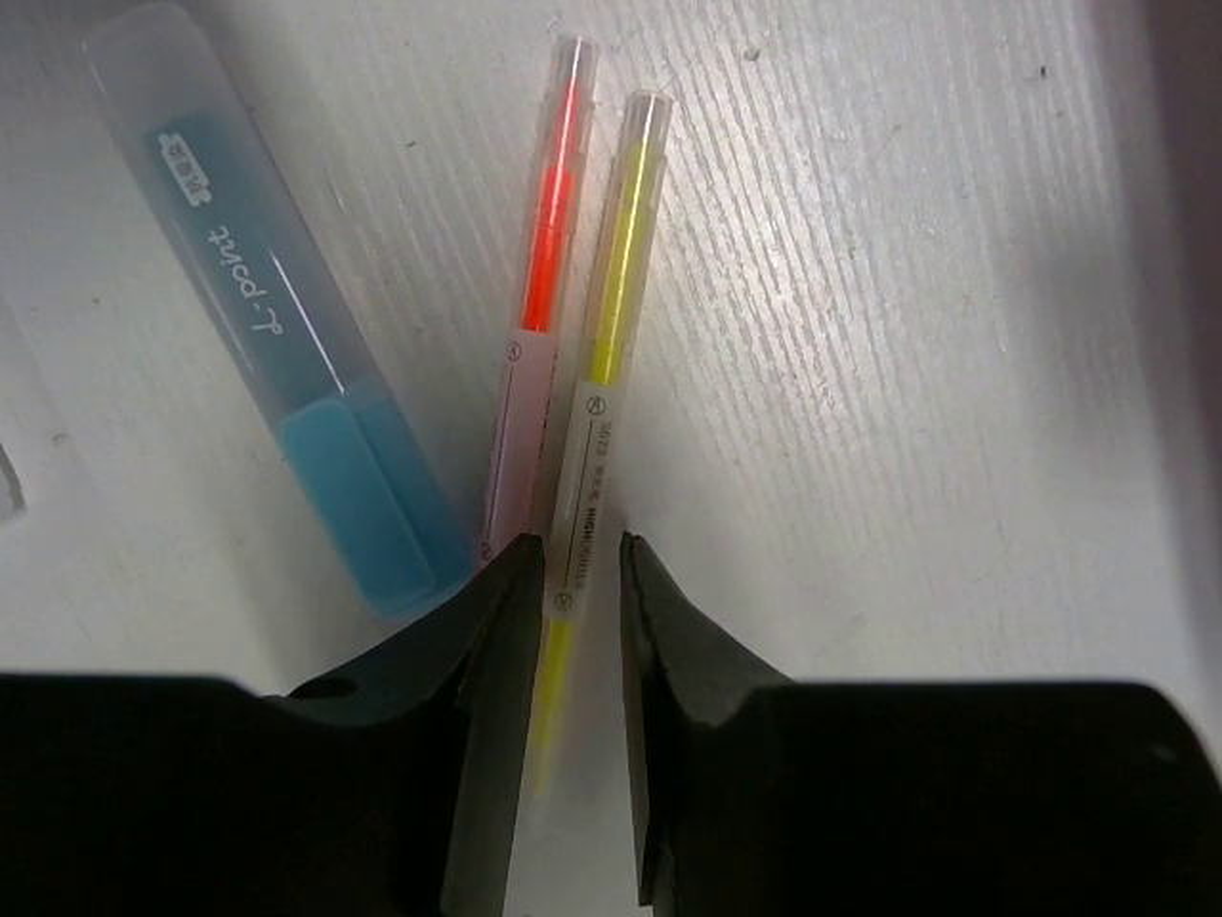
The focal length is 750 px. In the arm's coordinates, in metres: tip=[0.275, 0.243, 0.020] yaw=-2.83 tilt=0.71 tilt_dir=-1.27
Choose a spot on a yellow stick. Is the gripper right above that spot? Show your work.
Yellow stick: pixel (617, 287)
Where the gripper would land: (581, 544)
Error right in the picture ≈ 0.007 m
Error up in the picture ≈ 0.051 m
Picture right, in the arm's axes = (cos(yaw), sin(yaw)) = (cos(-2.83), sin(-2.83)) = (-0.952, -0.307)
Picture up, in the arm's axes = (-sin(yaw), cos(yaw)) = (0.307, -0.952)
Move = error right × picture right + error up × picture up = 0.007 × (-0.952, -0.307) + 0.051 × (0.307, -0.952) = (0.009, -0.051) m
Goal = tip + move = (0.275, 0.243) + (0.009, -0.051) = (0.284, 0.192) m
Distance to move = √(0.009² + (-0.051)²) = 0.052 m
Lined up (within 0.02 m)? 0.052 ≥ 0.02, so no
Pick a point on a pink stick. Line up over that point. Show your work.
Pink stick: pixel (545, 230)
Where the gripper would land: (581, 544)
Error right in the picture ≈ -0.006 m
Error up in the picture ≈ 0.062 m
Picture right, in the arm's axes = (cos(yaw), sin(yaw)) = (cos(-2.83), sin(-2.83)) = (-0.952, -0.307)
Picture up, in the arm's axes = (-sin(yaw), cos(yaw)) = (0.307, -0.952)
Move = error right × picture right + error up × picture up = -0.006 × (-0.952, -0.307) + 0.062 × (0.307, -0.952) = (0.025, -0.057) m
Goal = tip + move = (0.275, 0.243) + (0.025, -0.057) = (0.300, 0.186) m
Distance to move = √(0.025² + (-0.057)²) = 0.062 m
Lined up already (within 0.02 m)? 0.062 ≥ 0.02, so no
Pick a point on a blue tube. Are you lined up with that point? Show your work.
Blue tube: pixel (268, 325)
Where the gripper would land: (581, 544)
Error right in the picture ≈ -0.056 m
Error up in the picture ≈ 0.044 m
Picture right, in the arm's axes = (cos(yaw), sin(yaw)) = (cos(-2.83), sin(-2.83)) = (-0.952, -0.307)
Picture up, in the arm's axes = (-sin(yaw), cos(yaw)) = (0.307, -0.952)
Move = error right × picture right + error up × picture up = -0.056 × (-0.952, -0.307) + 0.044 × (0.307, -0.952) = (0.067, -0.025) m
Goal = tip + move = (0.275, 0.243) + (0.067, -0.025) = (0.342, 0.218) m
Distance to move = √(0.067² + (-0.025)²) = 0.072 m
Lined up (within 0.02 m)? 0.072 ≥ 0.02, so no
